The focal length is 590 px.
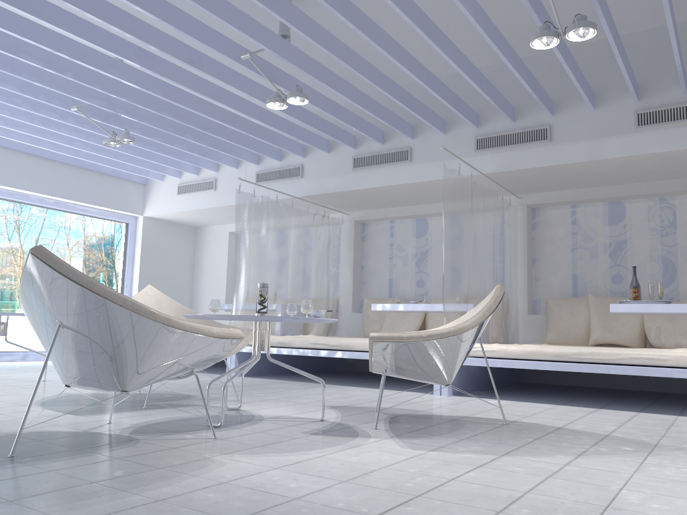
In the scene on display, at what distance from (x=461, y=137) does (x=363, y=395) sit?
111 inches

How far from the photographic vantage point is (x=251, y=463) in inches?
82.5

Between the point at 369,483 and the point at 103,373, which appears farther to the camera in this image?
the point at 103,373

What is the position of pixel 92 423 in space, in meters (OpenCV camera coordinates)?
(-1.20, 0.79, 2.84)

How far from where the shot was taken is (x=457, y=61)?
4431mm

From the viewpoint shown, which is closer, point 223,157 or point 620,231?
point 620,231

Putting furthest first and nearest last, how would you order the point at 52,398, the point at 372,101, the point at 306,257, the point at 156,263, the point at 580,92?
the point at 156,263, the point at 306,257, the point at 372,101, the point at 580,92, the point at 52,398

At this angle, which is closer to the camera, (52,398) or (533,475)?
(533,475)

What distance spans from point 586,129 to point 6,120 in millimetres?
5688

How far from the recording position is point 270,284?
6.36m

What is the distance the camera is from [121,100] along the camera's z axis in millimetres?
5670

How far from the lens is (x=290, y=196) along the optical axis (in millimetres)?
6959

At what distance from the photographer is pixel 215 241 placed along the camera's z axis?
8.97m

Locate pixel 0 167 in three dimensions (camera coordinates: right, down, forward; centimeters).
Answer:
(-391, -103, 678)

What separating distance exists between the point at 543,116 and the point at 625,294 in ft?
6.60

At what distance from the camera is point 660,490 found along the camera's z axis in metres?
1.89

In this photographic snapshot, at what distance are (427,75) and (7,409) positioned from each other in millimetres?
3741

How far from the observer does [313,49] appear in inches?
219

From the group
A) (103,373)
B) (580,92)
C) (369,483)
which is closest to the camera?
(369,483)

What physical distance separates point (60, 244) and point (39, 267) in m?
7.76

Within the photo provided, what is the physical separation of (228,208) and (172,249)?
1.64 meters

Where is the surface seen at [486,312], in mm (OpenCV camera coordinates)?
(729, 278, 3028)

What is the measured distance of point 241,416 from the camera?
322 centimetres
